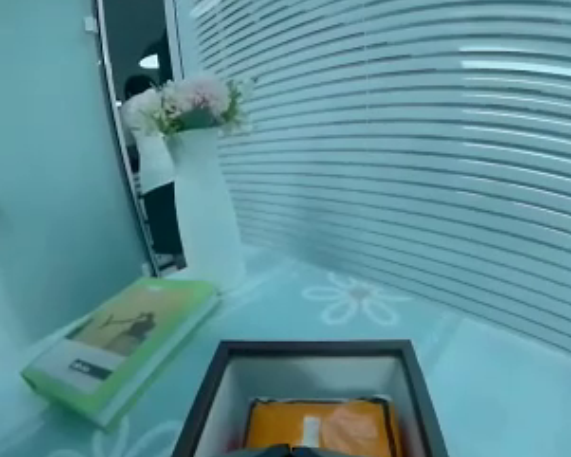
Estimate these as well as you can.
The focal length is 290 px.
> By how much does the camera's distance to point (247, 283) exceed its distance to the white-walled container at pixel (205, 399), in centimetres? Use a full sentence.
Behind the white-walled container at pixel (205, 399), at a greater camera distance, sits point (247, 283), by 32cm.
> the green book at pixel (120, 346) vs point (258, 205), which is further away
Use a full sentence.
From the camera's viewpoint, the farther of the green book at pixel (120, 346) and point (258, 205) is point (258, 205).
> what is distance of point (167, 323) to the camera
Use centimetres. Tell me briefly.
Along the camera's viewing axis, point (167, 323) is 32cm out.
